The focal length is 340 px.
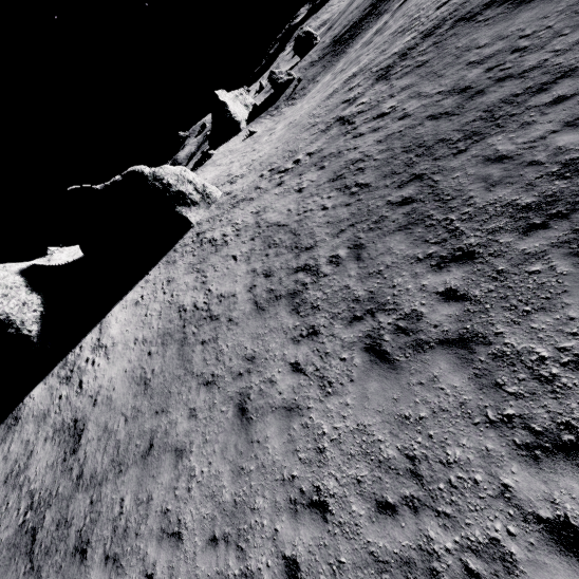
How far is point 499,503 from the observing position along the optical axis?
14.9 feet

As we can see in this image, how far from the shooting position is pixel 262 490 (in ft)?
23.5

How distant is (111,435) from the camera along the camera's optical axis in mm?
13019

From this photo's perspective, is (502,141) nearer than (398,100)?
Yes

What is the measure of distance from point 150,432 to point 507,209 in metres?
12.2

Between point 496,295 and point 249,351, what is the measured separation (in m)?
6.98

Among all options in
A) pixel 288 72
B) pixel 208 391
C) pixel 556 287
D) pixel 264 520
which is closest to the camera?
pixel 556 287

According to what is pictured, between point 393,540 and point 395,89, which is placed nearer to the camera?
point 393,540

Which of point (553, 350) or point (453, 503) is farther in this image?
point (553, 350)

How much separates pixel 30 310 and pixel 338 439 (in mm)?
22865

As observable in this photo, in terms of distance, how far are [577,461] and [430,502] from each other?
1.96m

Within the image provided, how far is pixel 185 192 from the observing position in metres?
25.1

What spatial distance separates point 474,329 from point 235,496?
6181 mm

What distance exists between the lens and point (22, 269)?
22.3 metres

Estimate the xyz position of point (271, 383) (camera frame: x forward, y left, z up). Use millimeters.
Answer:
(9125, 509, -2519)

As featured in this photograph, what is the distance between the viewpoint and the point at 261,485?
7.28 meters

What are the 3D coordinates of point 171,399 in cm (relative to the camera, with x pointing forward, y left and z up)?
(1193, 419, -391)

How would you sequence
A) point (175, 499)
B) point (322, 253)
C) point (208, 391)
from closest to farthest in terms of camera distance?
1. point (175, 499)
2. point (208, 391)
3. point (322, 253)

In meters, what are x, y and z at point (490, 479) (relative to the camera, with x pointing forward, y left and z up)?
(4.75, -2.78, -2.62)

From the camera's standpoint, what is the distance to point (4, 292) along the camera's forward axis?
68.1ft

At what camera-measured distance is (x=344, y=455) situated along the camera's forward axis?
254 inches

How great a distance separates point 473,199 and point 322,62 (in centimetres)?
5717

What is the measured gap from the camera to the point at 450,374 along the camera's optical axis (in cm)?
602
